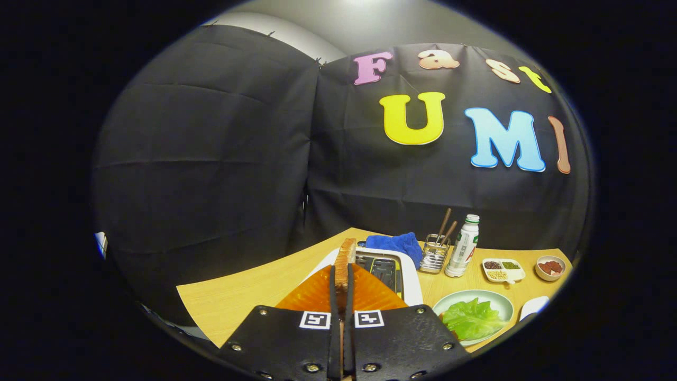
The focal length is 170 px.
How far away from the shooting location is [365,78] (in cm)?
77.0

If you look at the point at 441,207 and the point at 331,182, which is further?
the point at 331,182

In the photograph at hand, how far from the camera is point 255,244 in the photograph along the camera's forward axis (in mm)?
764

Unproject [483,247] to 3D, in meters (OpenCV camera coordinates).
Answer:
(0.574, 0.239, 0.511)

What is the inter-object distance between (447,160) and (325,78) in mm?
992

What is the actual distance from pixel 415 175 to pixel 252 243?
2.754ft

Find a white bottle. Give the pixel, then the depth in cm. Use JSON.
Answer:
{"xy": [464, 246], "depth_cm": 34.7}

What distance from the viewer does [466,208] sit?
55.2 cm

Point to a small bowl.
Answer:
[550,268]

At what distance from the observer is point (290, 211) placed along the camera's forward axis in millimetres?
945

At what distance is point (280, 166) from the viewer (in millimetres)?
844

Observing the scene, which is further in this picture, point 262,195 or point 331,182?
point 331,182

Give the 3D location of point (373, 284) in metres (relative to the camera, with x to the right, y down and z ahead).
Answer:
(0.020, 0.069, 0.104)

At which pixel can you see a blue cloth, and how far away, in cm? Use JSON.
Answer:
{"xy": [395, 244], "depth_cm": 49.1}

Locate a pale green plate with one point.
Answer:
(478, 295)

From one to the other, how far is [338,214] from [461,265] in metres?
0.671

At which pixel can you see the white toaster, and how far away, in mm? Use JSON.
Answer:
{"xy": [410, 278], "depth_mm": 166}

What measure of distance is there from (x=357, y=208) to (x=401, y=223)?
0.768ft

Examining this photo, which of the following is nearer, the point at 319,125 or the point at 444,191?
the point at 444,191

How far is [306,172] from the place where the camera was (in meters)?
1.003

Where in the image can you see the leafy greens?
(472, 318)

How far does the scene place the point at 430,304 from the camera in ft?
0.914

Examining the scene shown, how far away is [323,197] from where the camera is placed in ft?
3.157
